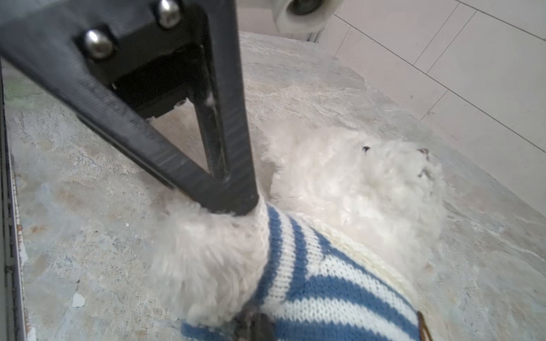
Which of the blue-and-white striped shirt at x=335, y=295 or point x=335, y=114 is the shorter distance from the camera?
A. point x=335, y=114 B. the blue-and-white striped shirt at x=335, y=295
B
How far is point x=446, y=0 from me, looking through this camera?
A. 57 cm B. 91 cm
A
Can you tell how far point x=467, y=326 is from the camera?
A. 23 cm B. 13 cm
A
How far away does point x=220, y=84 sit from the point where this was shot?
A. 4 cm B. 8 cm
B
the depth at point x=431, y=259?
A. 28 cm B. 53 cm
A
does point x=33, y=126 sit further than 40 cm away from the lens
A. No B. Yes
A
